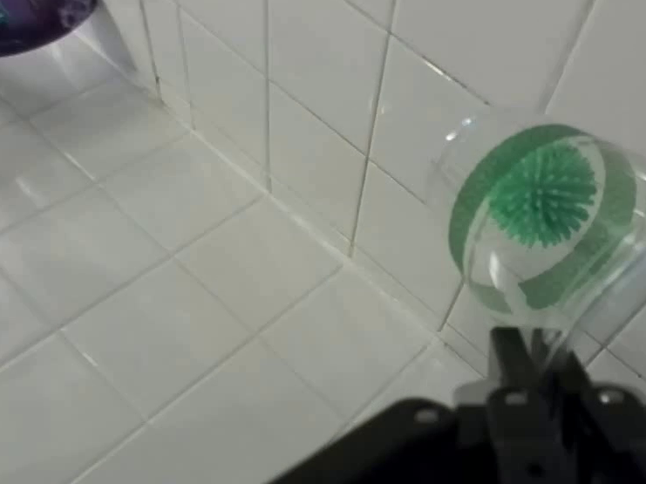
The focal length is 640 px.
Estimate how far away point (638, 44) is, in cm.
30.5
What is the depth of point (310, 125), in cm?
52.9
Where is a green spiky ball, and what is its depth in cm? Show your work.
Position in the image: (542, 194)
Endpoints: (506, 233), (587, 159)
Size in the image = sqrt((587 - 506)^2 + (233 - 159)^2) = 110 px
Real size: about 3.0 cm
Distance from the camera = focal length * real size / size in the image = 640 * 3.0 / 110 = 17.5 cm
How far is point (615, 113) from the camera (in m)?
0.335
